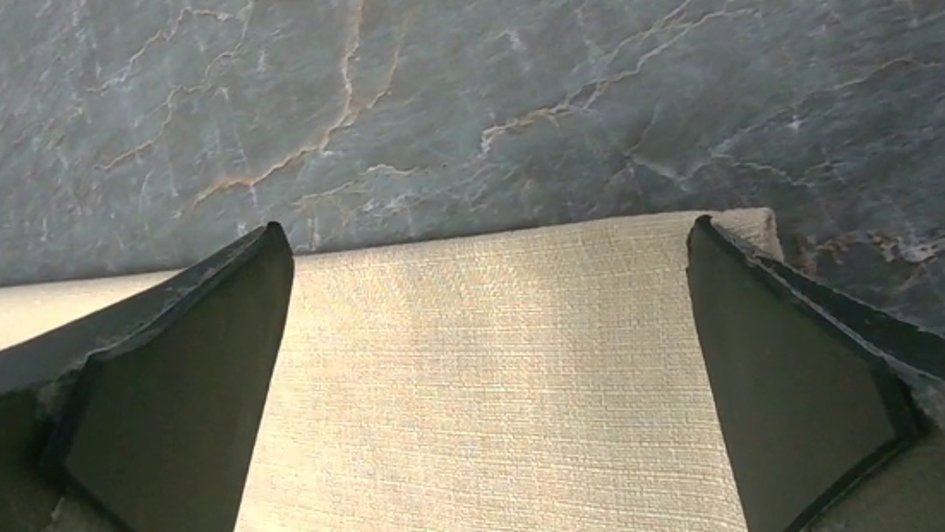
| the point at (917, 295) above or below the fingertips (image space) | below |
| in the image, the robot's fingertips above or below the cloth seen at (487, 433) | above |
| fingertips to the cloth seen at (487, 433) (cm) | 6 |
